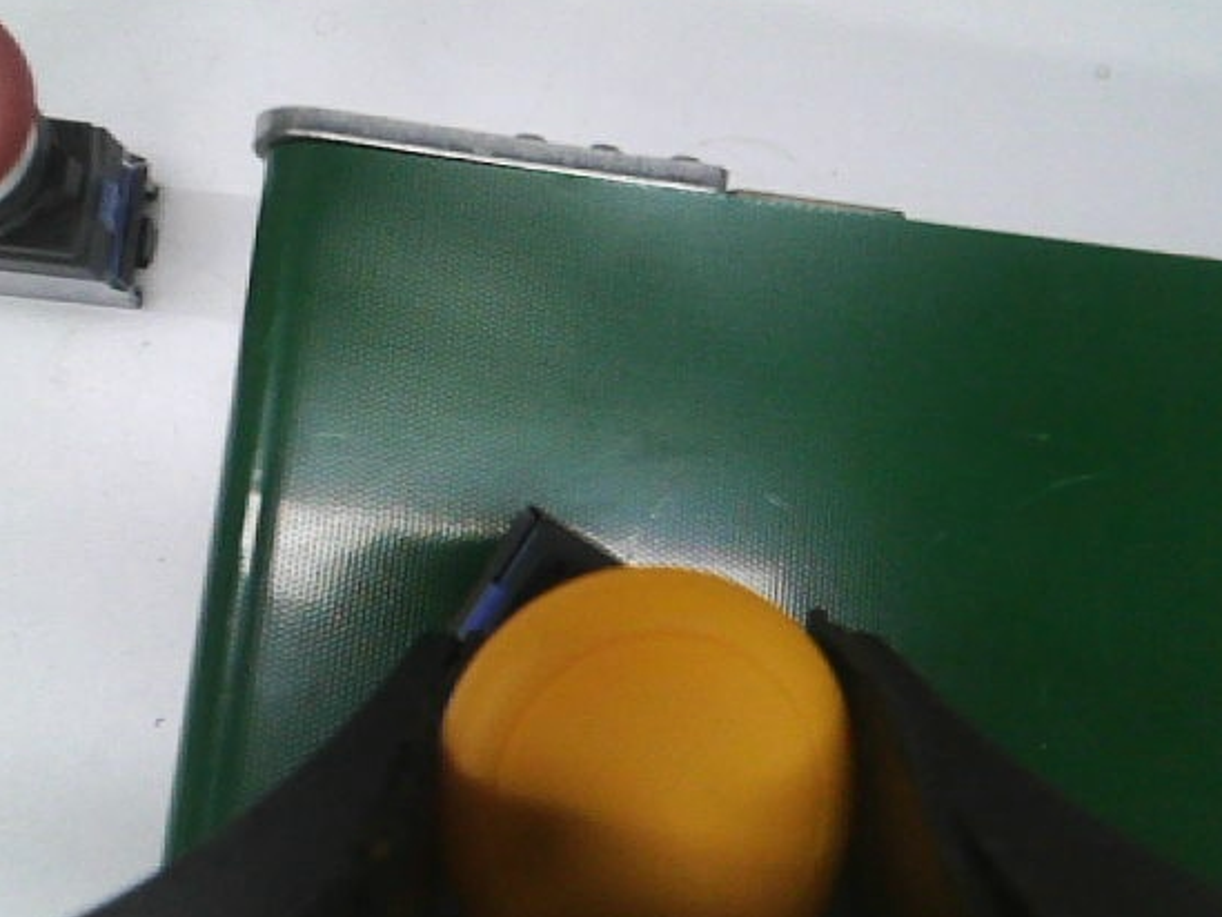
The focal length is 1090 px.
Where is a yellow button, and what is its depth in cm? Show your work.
Location: (644, 811)
Edges: (441, 792), (849, 792)
Apparent span = 849 - 441 = 408 px
Actual span ~ 3.9 cm
Depth = focal length * actual span / apparent span = 1090 * 3.9 / 408 = 10.4 cm
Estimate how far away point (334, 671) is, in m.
0.172
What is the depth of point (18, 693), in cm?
23.3
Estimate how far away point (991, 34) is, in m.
0.281
